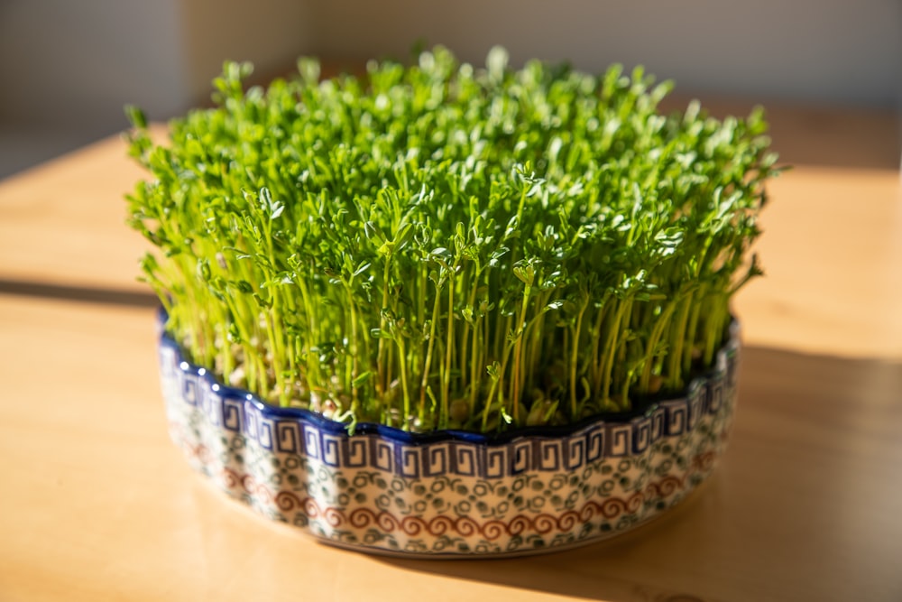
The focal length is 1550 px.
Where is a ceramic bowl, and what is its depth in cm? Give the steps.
Pixel: (448, 469)
Edge pixels: (187, 456), (710, 469)
Size in pixels = √((710 - 187)² + (469 - 456)²) = 523 px
True size ≈ 18.0 cm
Distance from the camera = focal length · true size / size in pixels = 1550 · 18.0 / 523 = 53.3 cm
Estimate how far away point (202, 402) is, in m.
0.558
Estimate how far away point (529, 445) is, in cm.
51.6
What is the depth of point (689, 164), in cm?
57.7
